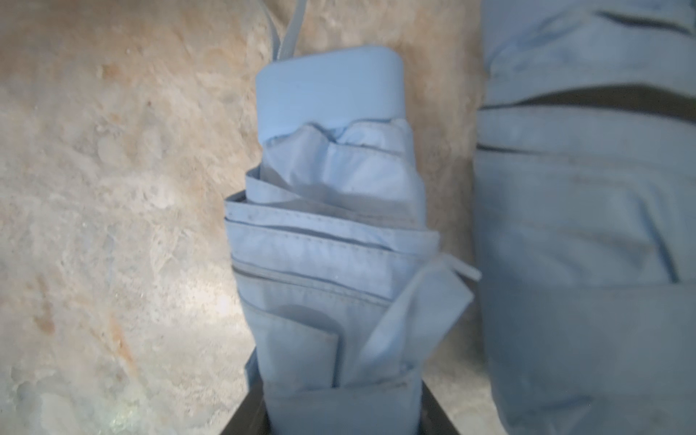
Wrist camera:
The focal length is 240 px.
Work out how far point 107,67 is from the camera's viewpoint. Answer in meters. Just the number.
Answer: 0.113
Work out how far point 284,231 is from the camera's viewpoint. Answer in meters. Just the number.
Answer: 0.069
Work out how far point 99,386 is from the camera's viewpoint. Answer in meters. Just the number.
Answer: 0.133
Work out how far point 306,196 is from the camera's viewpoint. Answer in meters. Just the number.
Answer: 0.074
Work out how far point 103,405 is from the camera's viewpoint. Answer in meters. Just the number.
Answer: 0.135
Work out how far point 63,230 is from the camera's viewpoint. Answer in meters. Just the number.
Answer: 0.124
